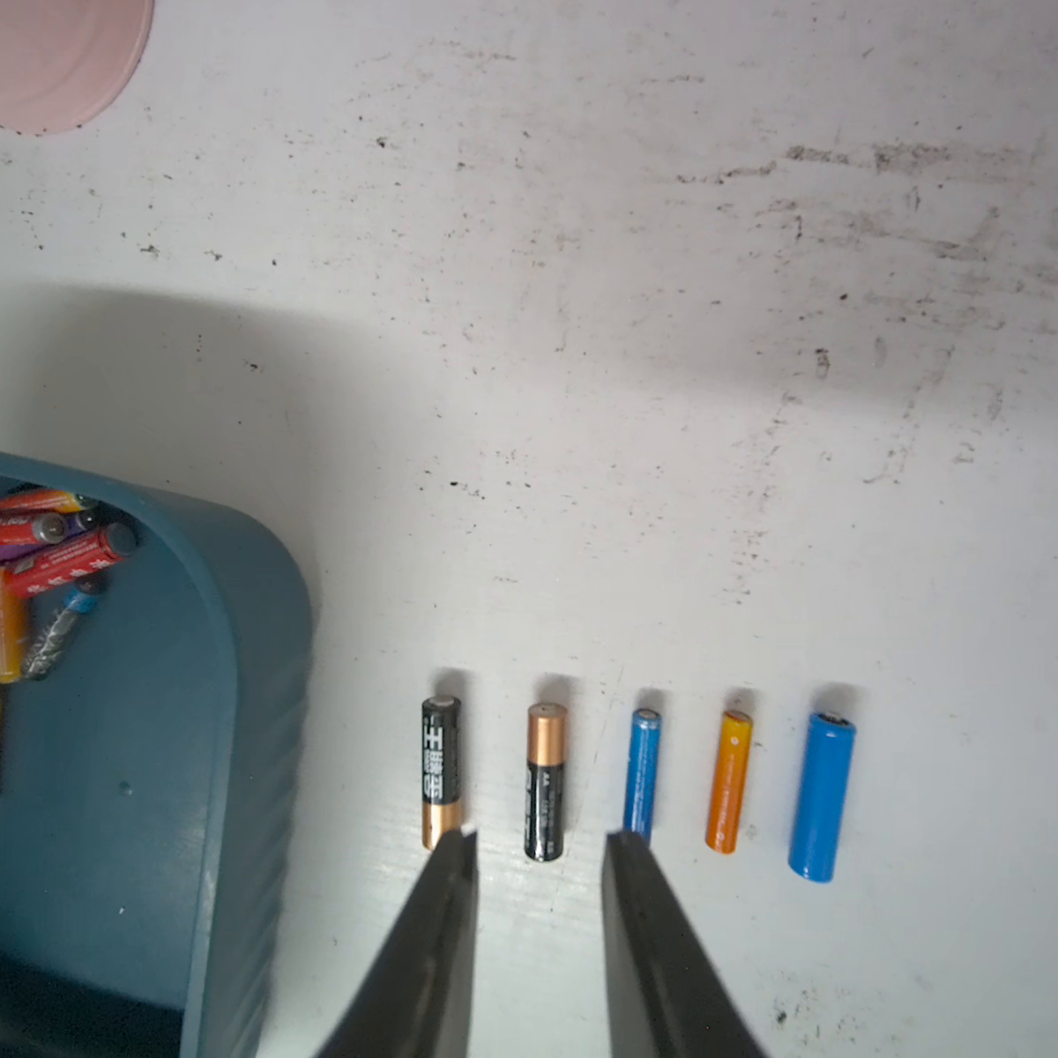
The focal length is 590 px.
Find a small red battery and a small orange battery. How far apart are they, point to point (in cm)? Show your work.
Small red battery: at (96, 548), depth ≈ 21.7 cm
Small orange battery: at (737, 725), depth ≈ 19.6 cm
Offset in the image plane ≈ 23.3 cm
Depth offset = 21.7 - 19.6 = 2.1 cm
Straight-line distance = sqrt(offset in the image plane^2 + depth offset^2) = sqrt(23.3^2 + 2.1^2) = 23.4 cm
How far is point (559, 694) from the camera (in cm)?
21.2
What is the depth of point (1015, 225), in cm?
18.6
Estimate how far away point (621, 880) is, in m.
0.080
